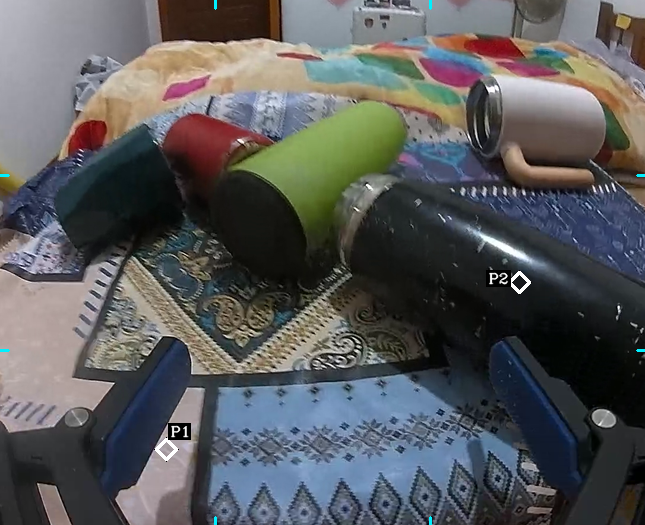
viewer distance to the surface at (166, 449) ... 12.9 centimeters
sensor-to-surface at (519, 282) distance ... 11.7 centimeters
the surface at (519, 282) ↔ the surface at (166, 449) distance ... 15.4 centimeters
